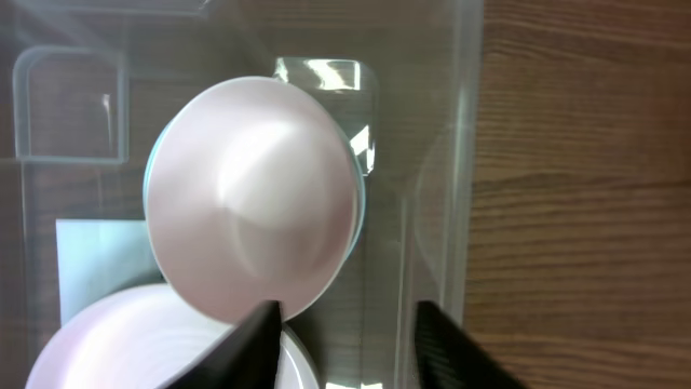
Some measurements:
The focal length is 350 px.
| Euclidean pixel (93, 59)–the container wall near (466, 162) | 27 cm |
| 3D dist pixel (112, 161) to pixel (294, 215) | 14 cm |
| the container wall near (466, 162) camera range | 25 cm |
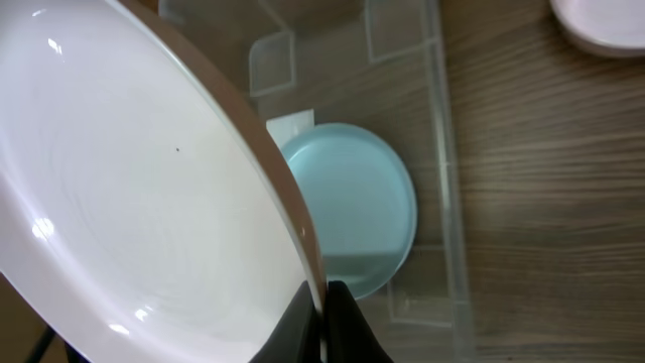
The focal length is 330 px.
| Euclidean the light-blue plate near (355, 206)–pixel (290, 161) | 9 cm |
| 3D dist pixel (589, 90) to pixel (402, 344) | 29 cm |
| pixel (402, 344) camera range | 33 cm |
